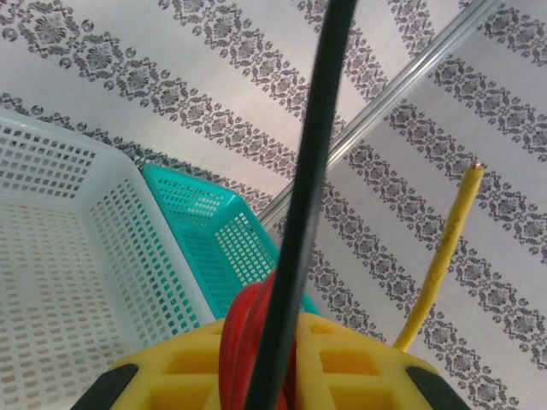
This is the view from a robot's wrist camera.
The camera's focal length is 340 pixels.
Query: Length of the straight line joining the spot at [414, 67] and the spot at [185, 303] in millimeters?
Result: 728 millimeters
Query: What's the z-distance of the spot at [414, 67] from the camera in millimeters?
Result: 777 millimeters
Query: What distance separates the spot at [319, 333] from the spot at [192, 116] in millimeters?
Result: 560 millimeters
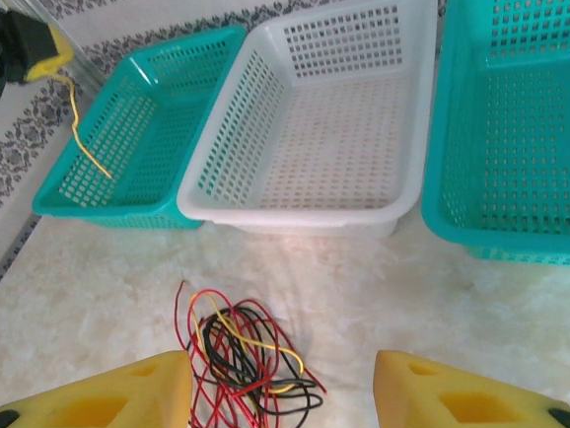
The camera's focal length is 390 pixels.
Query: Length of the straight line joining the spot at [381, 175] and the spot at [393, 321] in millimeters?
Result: 180 millimeters
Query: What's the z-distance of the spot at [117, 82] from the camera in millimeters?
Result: 674 millimeters
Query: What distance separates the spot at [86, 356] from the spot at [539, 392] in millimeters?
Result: 506 millimeters
